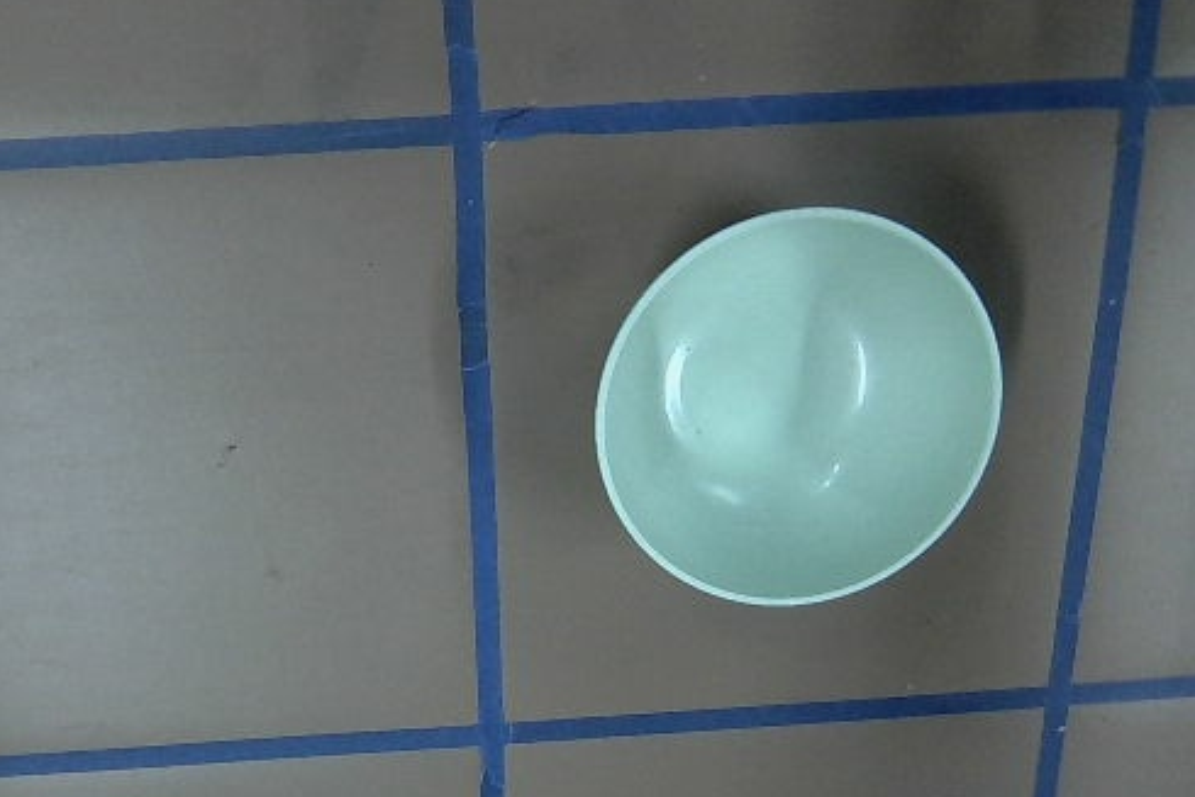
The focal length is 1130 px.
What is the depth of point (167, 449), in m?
0.424
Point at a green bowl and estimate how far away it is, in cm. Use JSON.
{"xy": [796, 417], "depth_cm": 42.2}
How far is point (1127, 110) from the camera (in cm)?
39.8
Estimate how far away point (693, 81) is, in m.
0.390
